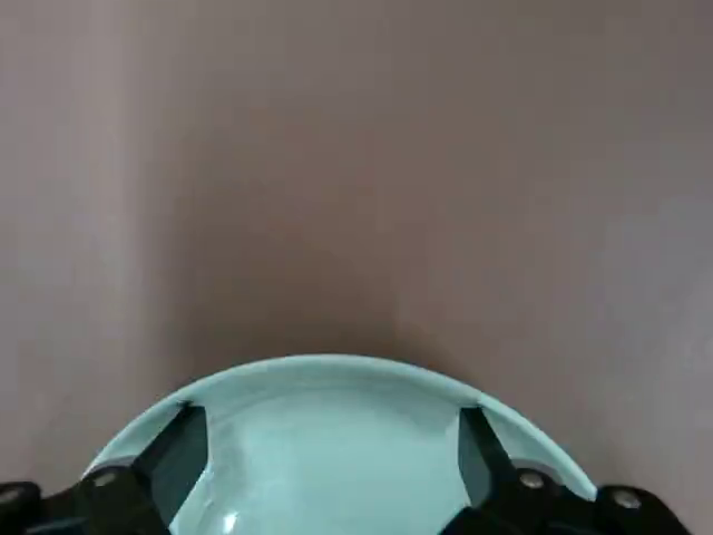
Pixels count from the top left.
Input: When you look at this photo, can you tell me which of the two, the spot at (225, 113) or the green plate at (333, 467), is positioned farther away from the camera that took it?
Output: the green plate at (333, 467)
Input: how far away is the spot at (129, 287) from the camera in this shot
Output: 14.6 centimetres
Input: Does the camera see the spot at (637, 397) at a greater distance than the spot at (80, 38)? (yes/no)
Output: yes
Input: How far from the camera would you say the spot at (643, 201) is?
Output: 13.6 centimetres
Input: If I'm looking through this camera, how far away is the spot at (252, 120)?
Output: 13.4 centimetres
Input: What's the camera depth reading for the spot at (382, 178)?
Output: 13.7 centimetres
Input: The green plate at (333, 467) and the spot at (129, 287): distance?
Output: 9.7 centimetres
